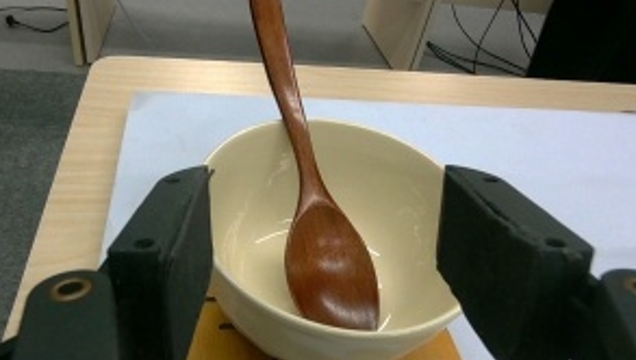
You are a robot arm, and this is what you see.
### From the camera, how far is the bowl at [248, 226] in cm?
~23.2 centimetres

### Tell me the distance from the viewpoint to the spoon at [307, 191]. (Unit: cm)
~22.1 centimetres

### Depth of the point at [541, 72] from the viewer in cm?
~162.3 centimetres

